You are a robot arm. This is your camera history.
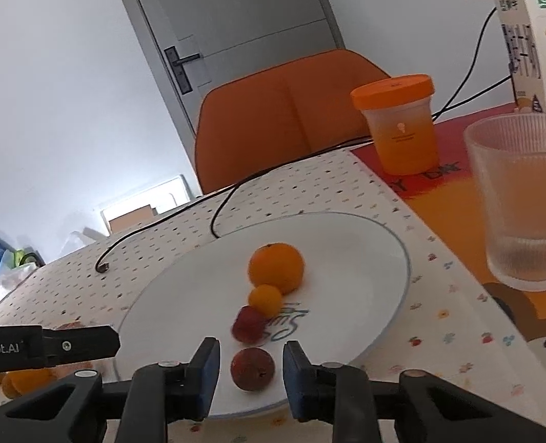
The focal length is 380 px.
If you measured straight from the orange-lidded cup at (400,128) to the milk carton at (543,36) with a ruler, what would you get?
The orange-lidded cup at (400,128) and the milk carton at (543,36) are 7.8 inches apart.
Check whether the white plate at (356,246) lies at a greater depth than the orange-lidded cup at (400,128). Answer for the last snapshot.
No.
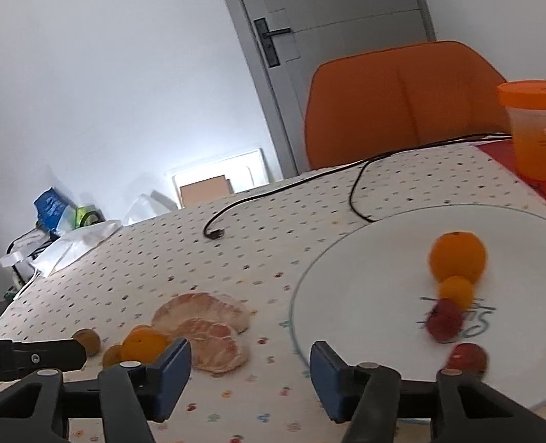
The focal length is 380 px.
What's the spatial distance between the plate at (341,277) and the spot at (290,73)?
Going straight from the plate at (341,277) to the spot at (290,73) covers 60.7 inches.
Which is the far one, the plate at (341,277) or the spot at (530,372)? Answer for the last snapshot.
Of the two, the plate at (341,277) and the spot at (530,372), the farther is the plate at (341,277).
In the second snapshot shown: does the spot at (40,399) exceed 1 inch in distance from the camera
Yes.
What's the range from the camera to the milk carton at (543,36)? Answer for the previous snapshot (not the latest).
The milk carton at (543,36) has a depth from the camera of 10.2 inches.
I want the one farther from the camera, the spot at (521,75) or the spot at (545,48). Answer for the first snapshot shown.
Of the spot at (521,75) and the spot at (545,48), the one sitting further away is the spot at (521,75).
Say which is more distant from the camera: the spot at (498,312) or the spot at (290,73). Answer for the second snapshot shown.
In terms of distance to the camera, between the spot at (498,312) and the spot at (290,73) the larger belongs to the spot at (290,73).
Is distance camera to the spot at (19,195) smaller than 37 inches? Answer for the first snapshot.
No.
